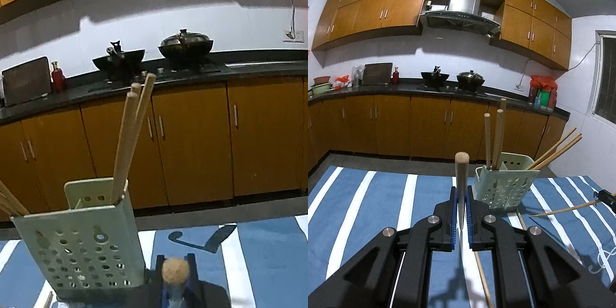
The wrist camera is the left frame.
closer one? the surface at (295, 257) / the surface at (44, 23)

surface at (295, 257)

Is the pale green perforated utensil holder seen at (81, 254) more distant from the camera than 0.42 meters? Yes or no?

No.

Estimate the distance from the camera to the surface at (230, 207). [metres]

1.59

